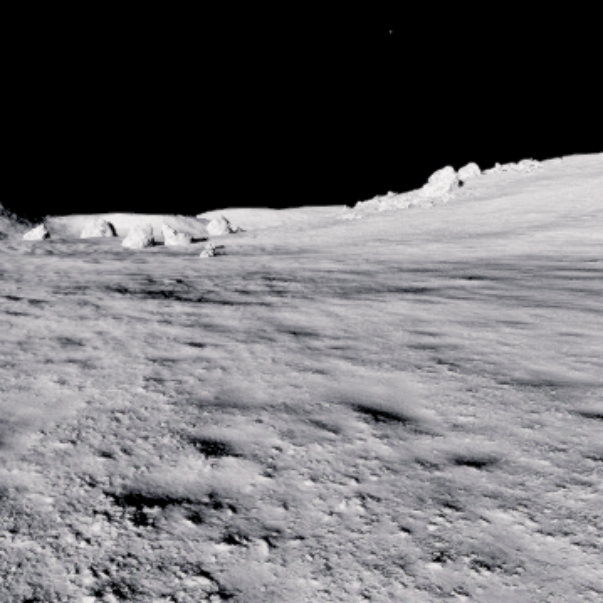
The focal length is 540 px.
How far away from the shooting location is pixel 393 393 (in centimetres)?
677

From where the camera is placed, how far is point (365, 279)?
60.3ft

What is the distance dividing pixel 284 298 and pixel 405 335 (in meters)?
5.07

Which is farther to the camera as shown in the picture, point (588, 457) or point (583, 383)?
point (583, 383)

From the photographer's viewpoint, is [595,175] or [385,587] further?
[595,175]

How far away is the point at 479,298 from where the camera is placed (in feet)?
45.5

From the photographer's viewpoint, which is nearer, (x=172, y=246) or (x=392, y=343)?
(x=392, y=343)

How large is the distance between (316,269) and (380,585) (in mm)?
19555

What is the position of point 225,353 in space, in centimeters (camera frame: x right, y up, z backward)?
(-124, -79, -862)

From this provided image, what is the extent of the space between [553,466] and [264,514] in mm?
2568

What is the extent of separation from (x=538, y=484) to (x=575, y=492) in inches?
9.8

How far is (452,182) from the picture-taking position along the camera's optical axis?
176 ft

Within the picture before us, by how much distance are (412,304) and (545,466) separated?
26.7 ft

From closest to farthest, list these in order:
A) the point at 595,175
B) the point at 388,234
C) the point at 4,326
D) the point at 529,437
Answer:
the point at 529,437, the point at 4,326, the point at 388,234, the point at 595,175

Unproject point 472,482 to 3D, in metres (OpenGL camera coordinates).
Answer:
(1.33, -1.41, -4.67)

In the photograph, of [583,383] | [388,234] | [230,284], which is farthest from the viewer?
[388,234]

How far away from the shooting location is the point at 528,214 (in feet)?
126

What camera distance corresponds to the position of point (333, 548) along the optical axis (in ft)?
12.3

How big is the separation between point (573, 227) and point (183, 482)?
109 feet

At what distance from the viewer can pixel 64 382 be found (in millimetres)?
7073

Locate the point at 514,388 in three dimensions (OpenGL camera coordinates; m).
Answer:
(2.54, -1.01, -7.03)

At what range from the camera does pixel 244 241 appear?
4742cm

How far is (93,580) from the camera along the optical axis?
10.9 feet
